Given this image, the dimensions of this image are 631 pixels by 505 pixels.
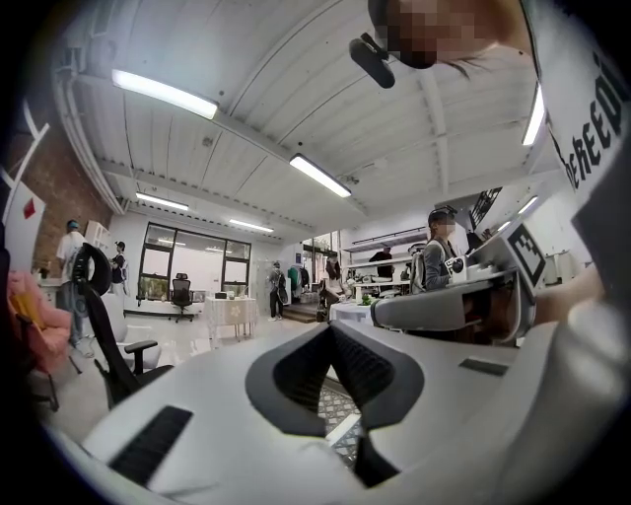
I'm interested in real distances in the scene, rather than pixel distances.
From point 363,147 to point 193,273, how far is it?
13.733 feet

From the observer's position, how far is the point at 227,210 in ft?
8.907

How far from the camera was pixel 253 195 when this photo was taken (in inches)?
100.77

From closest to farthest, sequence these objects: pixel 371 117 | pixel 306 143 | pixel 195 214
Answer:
pixel 371 117, pixel 306 143, pixel 195 214

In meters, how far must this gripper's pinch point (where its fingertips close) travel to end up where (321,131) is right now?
1.896

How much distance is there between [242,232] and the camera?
3.872 m

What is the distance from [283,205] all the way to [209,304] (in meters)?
2.233

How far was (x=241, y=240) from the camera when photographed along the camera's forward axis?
3.823 m

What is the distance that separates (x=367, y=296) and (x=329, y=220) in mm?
2397

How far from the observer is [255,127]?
50.48 inches

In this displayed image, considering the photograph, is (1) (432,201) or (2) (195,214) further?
(2) (195,214)

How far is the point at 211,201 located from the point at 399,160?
316.9cm

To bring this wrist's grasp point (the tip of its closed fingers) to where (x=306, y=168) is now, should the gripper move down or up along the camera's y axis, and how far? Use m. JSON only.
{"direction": "up", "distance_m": 0.980}

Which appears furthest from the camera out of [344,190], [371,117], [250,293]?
[250,293]

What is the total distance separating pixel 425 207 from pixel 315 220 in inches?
98.07

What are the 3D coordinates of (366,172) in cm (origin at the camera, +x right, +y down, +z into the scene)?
(62.6, -116.4, 205.0)

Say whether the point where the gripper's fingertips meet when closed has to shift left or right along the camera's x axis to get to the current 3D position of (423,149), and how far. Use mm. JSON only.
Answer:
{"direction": "right", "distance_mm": 1274}

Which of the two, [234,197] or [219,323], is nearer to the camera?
[219,323]

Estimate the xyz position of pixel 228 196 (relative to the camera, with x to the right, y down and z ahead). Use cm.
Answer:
(-184.2, -101.3, 247.8)

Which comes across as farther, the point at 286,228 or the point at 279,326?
the point at 286,228

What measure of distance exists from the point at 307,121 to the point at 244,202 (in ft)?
6.906

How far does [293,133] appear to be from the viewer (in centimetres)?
142.0

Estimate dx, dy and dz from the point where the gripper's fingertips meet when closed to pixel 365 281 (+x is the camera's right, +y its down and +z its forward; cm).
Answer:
(78.9, 57.5, 271.3)

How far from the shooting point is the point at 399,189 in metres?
2.441

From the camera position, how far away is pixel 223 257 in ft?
11.315

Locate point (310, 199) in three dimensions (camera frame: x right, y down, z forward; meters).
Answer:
(-0.277, -0.963, 2.784)

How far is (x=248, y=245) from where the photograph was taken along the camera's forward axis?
4.007 metres
